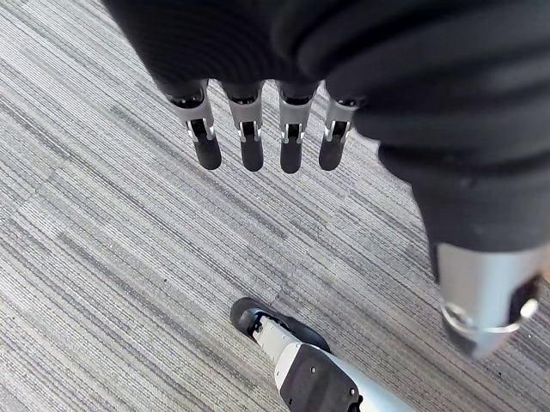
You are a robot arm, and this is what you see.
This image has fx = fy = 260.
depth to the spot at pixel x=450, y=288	0.06m
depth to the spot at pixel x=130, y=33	0.06m
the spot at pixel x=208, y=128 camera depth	0.14m
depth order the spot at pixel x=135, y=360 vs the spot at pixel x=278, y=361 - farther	The spot at pixel x=135, y=360
